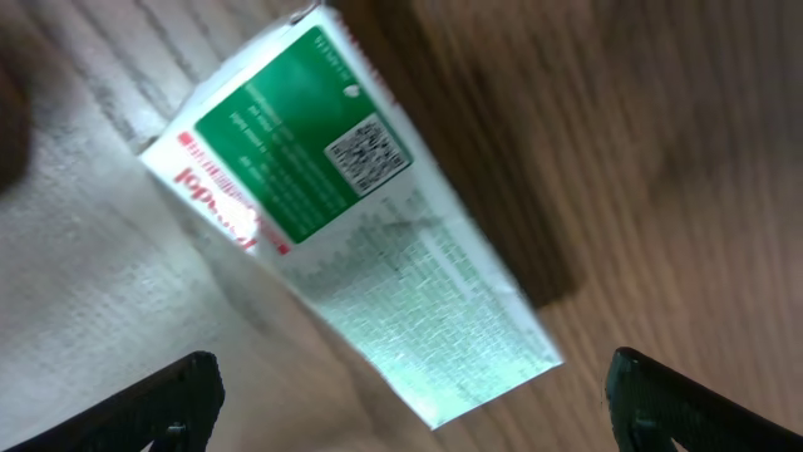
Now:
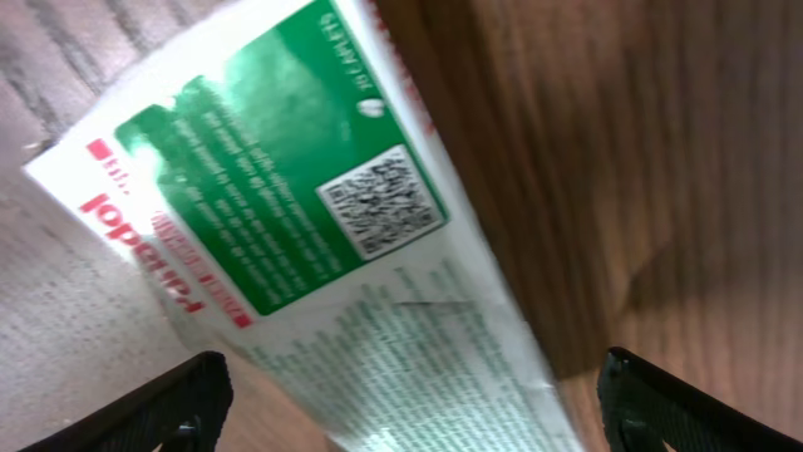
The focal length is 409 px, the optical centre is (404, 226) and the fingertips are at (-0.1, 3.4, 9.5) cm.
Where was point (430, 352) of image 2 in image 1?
[416, 261]
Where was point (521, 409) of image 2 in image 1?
[492, 307]
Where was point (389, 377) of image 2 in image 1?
[389, 285]
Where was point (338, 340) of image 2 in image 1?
[349, 258]
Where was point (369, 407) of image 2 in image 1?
[378, 311]
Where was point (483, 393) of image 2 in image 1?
[460, 294]
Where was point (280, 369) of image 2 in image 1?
[312, 286]
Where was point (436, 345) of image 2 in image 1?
[418, 256]
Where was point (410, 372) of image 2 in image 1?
[403, 279]
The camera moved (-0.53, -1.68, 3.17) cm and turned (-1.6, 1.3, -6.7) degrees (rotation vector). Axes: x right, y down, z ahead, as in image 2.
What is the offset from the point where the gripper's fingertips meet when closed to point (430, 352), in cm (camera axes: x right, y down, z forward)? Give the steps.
Same point in image 1: (416, 261)
Lens distortion: small
With the camera's turn undone = (416, 261) rotated by (1.6, -1.3, 6.7) degrees = (403, 250)
Shift in y = 250 - 352 = -102 px
Pixels from centre = 250 - 226 = 24 px
Depth = (focal length * move down - pixels from centre * move ahead) / shift = (409 * (-1.68) - 24 * 3.17) / (-102) = (-687.12 - 76.08) / (-102) = -763.2 / (-102) = 7.5 cm
Right of the camera = (x - centre x) * depth / focal length = (430 - 404) * 7.5 / 409 = 0.5 cm
Down from the camera = (y - centre y) * depth / focal length = (352 - 226) * 7.5 / 409 = 2.3 cm
From the fingertips = (right, down, depth) - fingertips = (0.5, 2.3, 7.5) - (-0.1, 3.4, 9.5) = (0.6, -1.1, -2.0) cm
Between the fingers? no
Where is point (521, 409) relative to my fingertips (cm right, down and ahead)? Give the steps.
Same point in image 1: (492, 307)
Lens distortion: small
With the camera's turn undone = (492, 307) rotated by (1.6, -1.3, 6.7) degrees = (473, 304)
Shift in y = 304 - 409 = -105 px
Pixels from centre = 304 - 226 = 78 px
Depth = (focal length * move down - pixels from centre * move ahead) / shift = (409 * (-1.68) - 78 * 3.17) / (-105) = (-687.12 - 247.26) / (-105) = -934.38 / (-105) = 8.9 cm
Right of the camera = (x - centre x) * depth / focal length = (521 - 404) * 8.9 / 409 = 2.5 cm
Down from the camera = (y - centre y) * depth / focal length = (409 - 226) * 8.9 / 409 = 4.0 cm
From the fingertips = (right, down, depth) - fingertips = (2.5, 4.0, 8.9) - (-0.1, 3.4, 9.5) = (2.6, 0.6, -0.6) cm
Between the fingers? maybe
